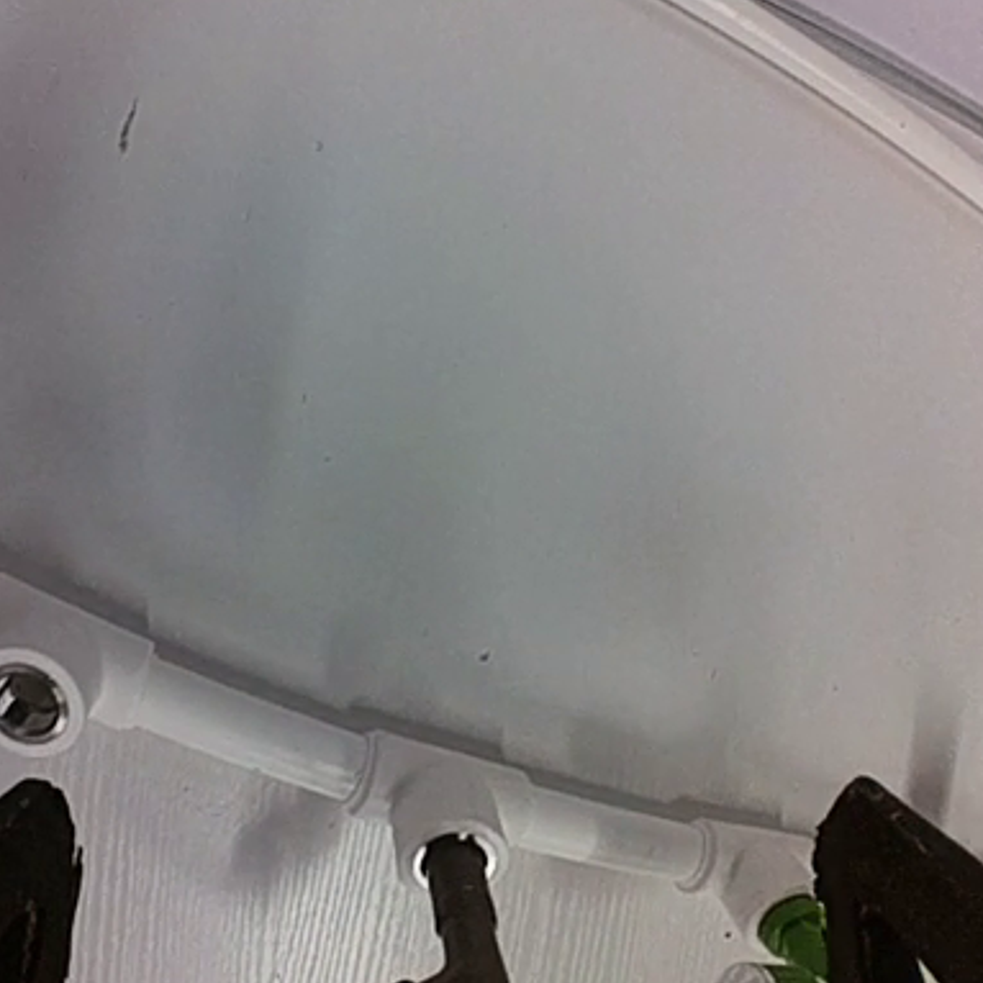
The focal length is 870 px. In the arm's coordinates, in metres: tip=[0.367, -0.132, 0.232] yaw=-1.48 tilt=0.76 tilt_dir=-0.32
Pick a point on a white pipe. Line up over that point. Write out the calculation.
White pipe: at (247, 730)
Spot straight below the gripper: (238, 676)
Gap right in the picture ≈ 0.000 m
Gap up in the picture ≈ -0.017 m
Picture right, in the arm's axes = (cos(yaw), sin(yaw)) = (cos(-1.48), sin(-1.48)) = (0.091, -0.996)
Picture up, in the arm's axes = (-sin(yaw), cos(yaw)) = (0.996, 0.091)
Move = gap right · picture right + gap up · picture up = 0.000 · (0.091, -0.996) + (-0.017) · (0.996, 0.091) = (-0.017, -0.002) m
Target = tip + move = (0.367, -0.132) + (-0.017, -0.002) = (0.350, -0.134) m
Length of the move = √((-0.017)² + (-0.002)²) = 0.017 m
Lined up before the move (within 0.02 m)? 0.017 < 0.02, so yes
